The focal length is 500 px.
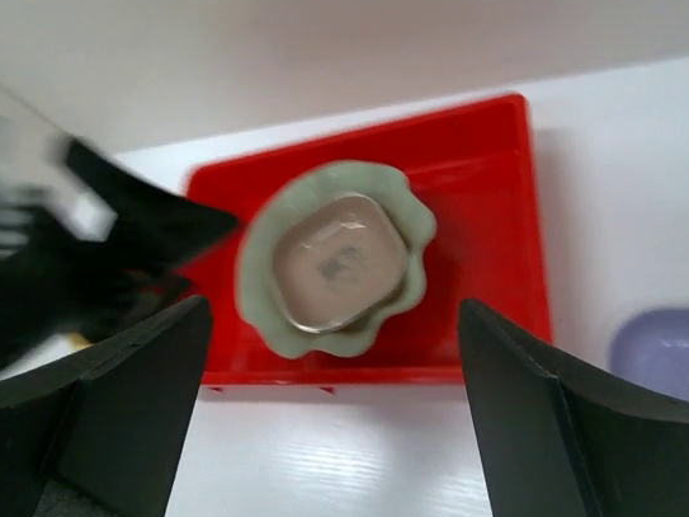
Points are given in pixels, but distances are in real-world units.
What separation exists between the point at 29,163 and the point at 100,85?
211 millimetres

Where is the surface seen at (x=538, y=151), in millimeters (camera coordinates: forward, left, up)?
(542, -214, 118)

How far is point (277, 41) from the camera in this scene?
598 mm

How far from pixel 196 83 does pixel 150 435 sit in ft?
2.22

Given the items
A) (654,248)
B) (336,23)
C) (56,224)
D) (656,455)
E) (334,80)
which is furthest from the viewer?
(334,80)

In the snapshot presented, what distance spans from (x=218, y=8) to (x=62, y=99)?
384mm

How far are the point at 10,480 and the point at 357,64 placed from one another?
0.61 meters

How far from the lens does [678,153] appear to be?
1.557ft

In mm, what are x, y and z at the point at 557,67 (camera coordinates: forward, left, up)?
(560, -245, 219)

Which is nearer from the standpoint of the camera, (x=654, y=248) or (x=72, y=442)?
(x=72, y=442)

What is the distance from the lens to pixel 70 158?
0.28 metres

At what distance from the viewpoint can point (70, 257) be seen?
270 millimetres

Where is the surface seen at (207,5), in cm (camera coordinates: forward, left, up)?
(56.6, 15.9, 29.2)

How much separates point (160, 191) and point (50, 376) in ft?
0.78

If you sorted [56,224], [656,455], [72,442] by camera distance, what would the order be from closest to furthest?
[656,455], [72,442], [56,224]

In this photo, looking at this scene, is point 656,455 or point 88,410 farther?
point 88,410

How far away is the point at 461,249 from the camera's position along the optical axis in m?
0.53

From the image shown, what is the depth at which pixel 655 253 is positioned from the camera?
44.5cm

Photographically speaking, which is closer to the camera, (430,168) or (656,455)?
(656,455)

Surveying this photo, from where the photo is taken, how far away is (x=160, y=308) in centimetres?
30.5

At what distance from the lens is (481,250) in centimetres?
51.8

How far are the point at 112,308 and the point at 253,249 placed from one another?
0.29 metres

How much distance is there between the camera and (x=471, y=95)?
61.7 cm
